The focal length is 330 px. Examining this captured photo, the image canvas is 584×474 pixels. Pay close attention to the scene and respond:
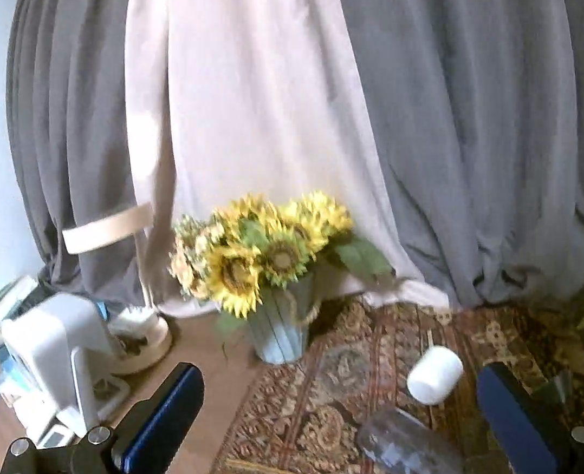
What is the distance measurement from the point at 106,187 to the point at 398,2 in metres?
0.687

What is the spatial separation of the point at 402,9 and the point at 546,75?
0.775ft

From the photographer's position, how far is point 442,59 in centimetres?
40.9

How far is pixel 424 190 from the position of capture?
0.498m

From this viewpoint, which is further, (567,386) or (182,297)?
(182,297)

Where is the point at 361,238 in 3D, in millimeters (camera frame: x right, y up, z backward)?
(118, -3, -555)

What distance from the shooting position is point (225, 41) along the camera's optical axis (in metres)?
0.494

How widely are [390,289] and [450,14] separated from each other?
0.505 m

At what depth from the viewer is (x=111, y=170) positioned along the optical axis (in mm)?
670

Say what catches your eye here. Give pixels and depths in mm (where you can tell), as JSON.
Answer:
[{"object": "clear glass", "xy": [408, 450]}, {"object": "white cup", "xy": [434, 374], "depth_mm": 388}, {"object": "white appliance", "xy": [57, 363], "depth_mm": 359}]

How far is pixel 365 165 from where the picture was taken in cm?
53.5

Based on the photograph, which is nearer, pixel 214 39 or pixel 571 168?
pixel 571 168

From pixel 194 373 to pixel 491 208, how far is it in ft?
1.690

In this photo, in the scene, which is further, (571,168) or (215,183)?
(215,183)

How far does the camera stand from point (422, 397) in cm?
39.1

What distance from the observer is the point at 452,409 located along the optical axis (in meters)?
0.377

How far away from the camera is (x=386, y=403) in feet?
1.367

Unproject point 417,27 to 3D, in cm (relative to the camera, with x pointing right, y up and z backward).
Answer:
(17.0, 31.4, -38.8)
